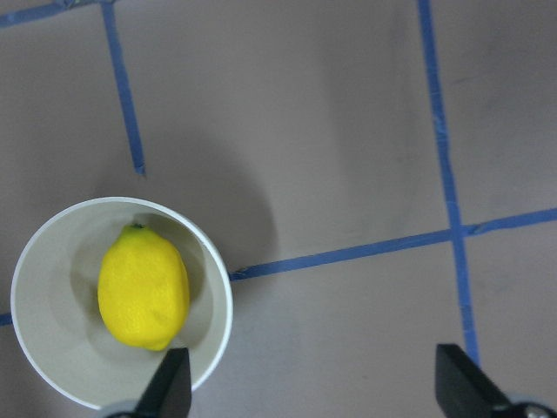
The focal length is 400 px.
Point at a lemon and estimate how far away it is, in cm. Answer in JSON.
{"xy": [144, 289], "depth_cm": 28.3}
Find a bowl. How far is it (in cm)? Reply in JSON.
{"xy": [64, 339], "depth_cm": 30.1}
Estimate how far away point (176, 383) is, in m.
0.127
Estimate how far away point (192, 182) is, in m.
0.332
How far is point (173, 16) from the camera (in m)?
0.316
